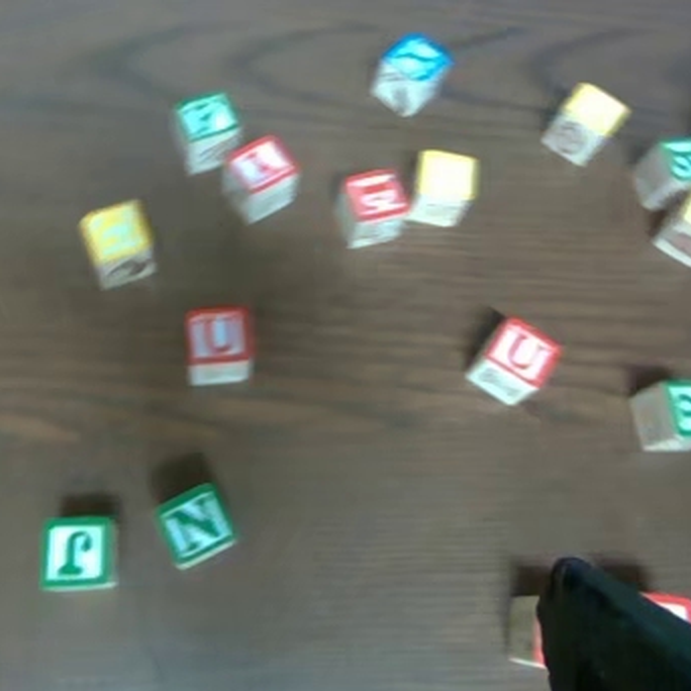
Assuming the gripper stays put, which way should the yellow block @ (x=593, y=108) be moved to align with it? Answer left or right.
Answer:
left
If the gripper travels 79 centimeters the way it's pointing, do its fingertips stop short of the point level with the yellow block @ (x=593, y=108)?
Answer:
no
